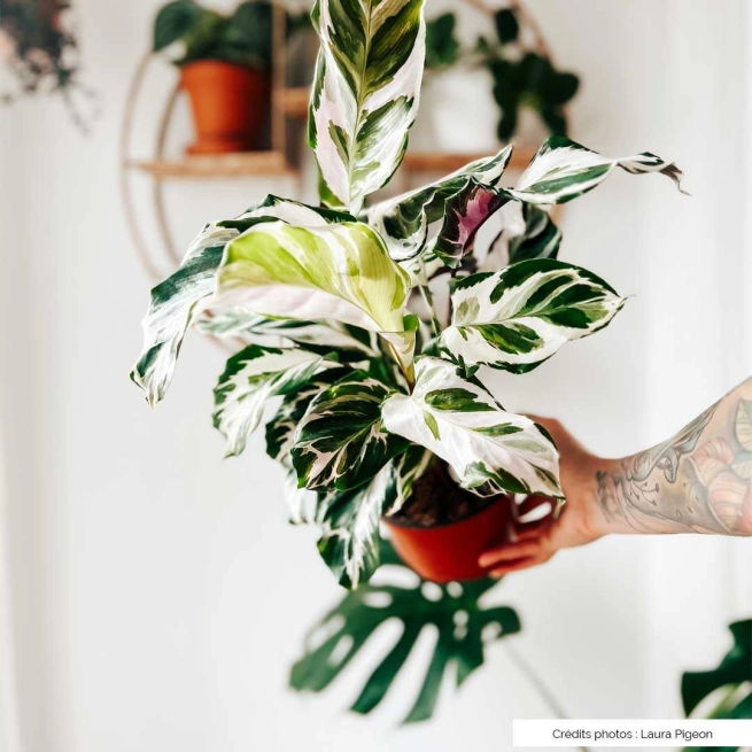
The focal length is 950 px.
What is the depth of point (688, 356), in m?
1.14
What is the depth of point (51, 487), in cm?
124.7
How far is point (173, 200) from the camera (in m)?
1.21
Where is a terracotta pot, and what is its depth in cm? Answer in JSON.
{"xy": [452, 542], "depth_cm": 93.8}
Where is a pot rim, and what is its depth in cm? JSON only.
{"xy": [443, 525], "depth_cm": 91.9}
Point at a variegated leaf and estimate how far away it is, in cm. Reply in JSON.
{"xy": [198, 287], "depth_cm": 71.1}
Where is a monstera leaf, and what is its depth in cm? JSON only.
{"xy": [413, 619], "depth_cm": 117.9}
